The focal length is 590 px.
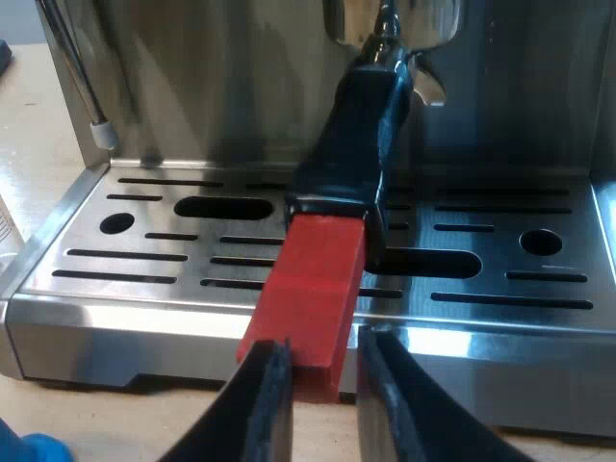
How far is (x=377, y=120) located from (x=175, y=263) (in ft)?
0.49

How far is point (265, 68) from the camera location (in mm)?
306

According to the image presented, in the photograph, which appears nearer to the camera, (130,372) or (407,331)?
(407,331)

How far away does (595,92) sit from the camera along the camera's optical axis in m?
0.29

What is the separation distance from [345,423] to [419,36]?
0.575 feet

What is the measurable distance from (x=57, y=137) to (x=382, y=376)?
497 mm

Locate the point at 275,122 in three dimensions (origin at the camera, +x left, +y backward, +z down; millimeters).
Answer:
(23, -326, -66)

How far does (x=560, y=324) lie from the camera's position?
0.24 metres

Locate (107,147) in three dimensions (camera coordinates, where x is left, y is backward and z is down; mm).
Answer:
(122, -344, -55)

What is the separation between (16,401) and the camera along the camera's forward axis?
0.31 m

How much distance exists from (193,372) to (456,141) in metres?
0.18

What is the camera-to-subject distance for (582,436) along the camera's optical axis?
261mm

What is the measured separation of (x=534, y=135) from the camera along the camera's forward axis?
0.31 m

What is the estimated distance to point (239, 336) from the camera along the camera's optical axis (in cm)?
25.6

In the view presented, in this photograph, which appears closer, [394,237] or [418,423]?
[418,423]

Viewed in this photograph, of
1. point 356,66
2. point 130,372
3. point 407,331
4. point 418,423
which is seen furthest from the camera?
point 130,372

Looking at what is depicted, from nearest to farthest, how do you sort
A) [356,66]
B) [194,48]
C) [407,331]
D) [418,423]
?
1. [418,423]
2. [356,66]
3. [407,331]
4. [194,48]

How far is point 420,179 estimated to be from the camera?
1.061 ft

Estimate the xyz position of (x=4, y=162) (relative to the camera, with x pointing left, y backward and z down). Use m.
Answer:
(0.259, -0.492, -0.066)

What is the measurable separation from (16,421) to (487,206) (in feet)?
0.86

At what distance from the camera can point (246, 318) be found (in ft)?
0.86

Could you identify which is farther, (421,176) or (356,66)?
(421,176)
